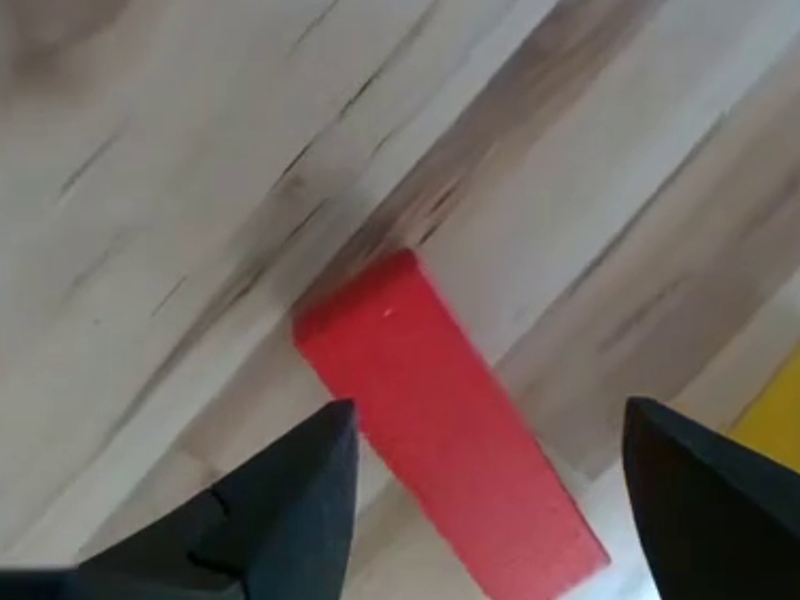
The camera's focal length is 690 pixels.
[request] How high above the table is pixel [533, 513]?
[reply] 0.018 m
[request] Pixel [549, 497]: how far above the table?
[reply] 0.018 m
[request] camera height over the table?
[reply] 0.139 m
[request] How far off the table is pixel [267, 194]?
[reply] 0.000 m
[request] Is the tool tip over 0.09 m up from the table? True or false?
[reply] False
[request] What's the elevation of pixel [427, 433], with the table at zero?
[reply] 0.018 m
